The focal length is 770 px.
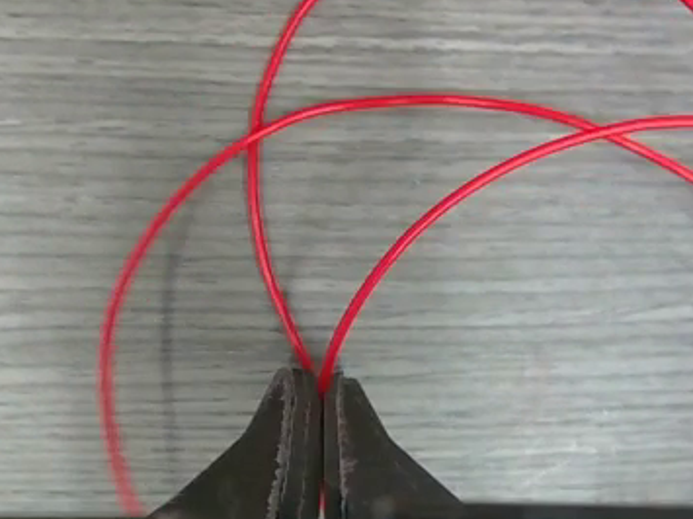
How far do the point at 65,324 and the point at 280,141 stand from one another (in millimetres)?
54

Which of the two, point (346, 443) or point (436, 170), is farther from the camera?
point (436, 170)

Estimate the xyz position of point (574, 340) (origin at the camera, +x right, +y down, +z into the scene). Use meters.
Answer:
(0.047, 0.017, 0.156)

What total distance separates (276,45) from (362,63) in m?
0.02

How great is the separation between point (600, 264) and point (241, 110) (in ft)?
0.25

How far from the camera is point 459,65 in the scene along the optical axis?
14.8 centimetres

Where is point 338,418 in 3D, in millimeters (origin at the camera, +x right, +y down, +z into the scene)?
(-1, 24, 113)

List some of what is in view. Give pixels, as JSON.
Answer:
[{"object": "red cable", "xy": [594, 131]}]

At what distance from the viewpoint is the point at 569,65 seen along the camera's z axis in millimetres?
150

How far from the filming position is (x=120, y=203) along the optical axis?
145 mm

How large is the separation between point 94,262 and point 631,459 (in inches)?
4.60

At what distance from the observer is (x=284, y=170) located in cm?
14.7

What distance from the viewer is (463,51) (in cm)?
14.8

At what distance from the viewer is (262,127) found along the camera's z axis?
0.475 feet

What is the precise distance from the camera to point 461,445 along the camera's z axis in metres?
0.16

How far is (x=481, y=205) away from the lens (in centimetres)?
15.2

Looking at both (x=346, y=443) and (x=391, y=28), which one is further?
(x=391, y=28)
